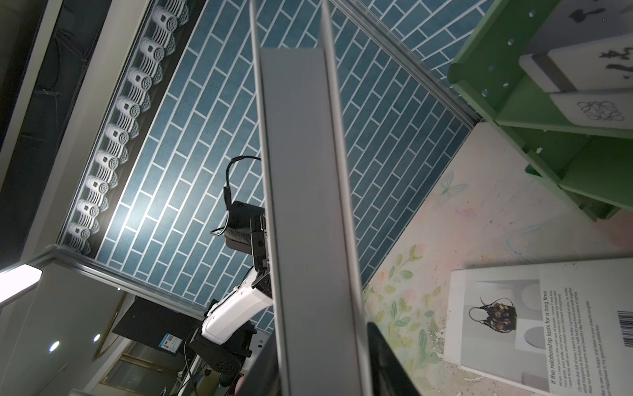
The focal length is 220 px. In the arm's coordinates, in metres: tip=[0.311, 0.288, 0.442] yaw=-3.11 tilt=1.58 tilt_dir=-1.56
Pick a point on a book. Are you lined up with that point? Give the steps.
Book: pixel (539, 322)
Where the gripper would land, going straight down: below the image
Error right in the image ~ 0.025 m
Error up in the image ~ 0.164 m
Image right, in the arm's axes = (cos(yaw), sin(yaw)) = (cos(-3.11), sin(-3.11)) = (-1.000, -0.032)
Image up, in the arm's axes = (-sin(yaw), cos(yaw)) = (0.032, -1.000)
Move = error right * image right + error up * image up = 0.025 * (-1.000, -0.032) + 0.164 * (0.032, -1.000) = (-0.020, -0.165) m
Target = tip + move = (0.311, 0.288) + (-0.020, -0.165) = (0.291, 0.123) m
Distance to move = sqrt((-0.020)**2 + (-0.165)**2) = 0.166 m
Lined up (within 0.02 m)? 0.166 >= 0.02, so no
